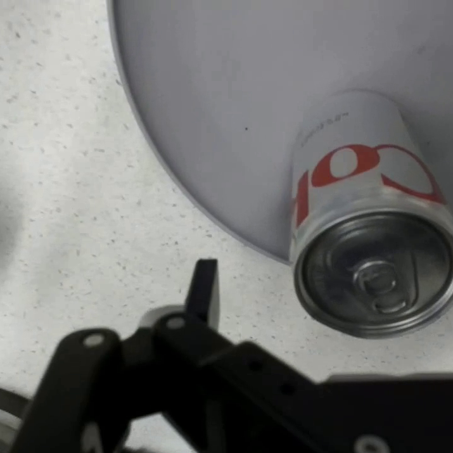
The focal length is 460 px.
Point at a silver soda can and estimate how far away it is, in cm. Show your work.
Pixel: (377, 257)
Edges: (292, 233), (442, 195)
Size in the image = √((442 - 292)² + (233 - 195)²) = 155 px
Actual size ≈ 5.0 cm
Distance from the camera = focal length · actual size / size in the image = 460 · 5.0 / 155 = 14.8 cm
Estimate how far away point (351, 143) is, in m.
0.169
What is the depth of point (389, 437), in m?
0.070
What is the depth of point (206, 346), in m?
0.102
